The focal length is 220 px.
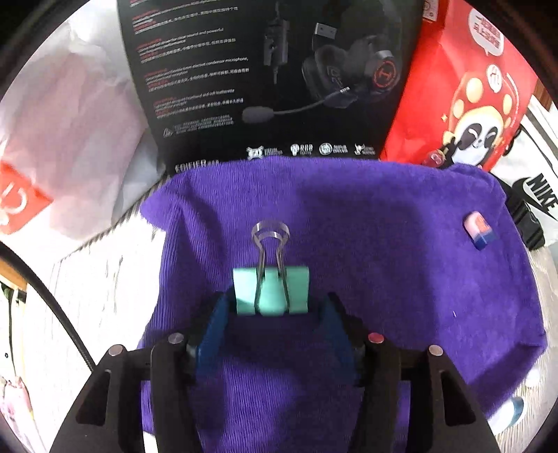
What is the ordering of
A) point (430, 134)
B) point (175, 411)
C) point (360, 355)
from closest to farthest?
point (175, 411) → point (360, 355) → point (430, 134)

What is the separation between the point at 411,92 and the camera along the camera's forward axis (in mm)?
119

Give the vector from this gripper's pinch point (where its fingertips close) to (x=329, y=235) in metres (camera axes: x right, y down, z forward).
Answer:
(0.038, -0.039, 0.016)

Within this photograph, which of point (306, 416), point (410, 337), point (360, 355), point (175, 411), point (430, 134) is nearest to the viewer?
point (175, 411)

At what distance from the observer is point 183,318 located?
9.6 centimetres

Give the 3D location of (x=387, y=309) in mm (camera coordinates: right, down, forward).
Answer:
(74, 44, 121)

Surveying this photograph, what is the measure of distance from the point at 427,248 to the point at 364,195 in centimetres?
7.0

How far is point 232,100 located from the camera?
0.409 ft

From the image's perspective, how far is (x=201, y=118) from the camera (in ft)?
0.43

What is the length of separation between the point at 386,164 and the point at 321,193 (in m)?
0.06

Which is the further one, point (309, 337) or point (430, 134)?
point (430, 134)

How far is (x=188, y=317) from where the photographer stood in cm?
9.9

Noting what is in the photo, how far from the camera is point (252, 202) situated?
14.3 cm

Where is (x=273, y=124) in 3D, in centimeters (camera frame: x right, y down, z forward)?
(-0.1, -9.1, 14.8)

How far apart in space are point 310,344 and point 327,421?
51 millimetres

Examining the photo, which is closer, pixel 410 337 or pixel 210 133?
pixel 410 337

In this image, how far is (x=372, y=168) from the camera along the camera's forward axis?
14.3 cm

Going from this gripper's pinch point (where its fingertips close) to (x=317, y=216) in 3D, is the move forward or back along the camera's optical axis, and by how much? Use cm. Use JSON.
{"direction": "forward", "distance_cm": 2.1}

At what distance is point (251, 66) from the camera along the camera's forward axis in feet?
0.34

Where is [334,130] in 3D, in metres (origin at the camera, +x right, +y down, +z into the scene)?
(0.051, -0.095, 0.159)

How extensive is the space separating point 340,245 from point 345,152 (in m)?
0.10

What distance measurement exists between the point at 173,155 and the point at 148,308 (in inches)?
4.80

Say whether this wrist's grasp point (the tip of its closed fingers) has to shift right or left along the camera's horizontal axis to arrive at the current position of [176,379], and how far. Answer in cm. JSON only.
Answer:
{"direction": "left", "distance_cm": 3.1}

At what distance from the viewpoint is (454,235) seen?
5.87 inches

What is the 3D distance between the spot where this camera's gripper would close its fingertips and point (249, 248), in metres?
0.04

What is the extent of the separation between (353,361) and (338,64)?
0.17 metres

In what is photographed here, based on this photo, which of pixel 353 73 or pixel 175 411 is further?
pixel 353 73
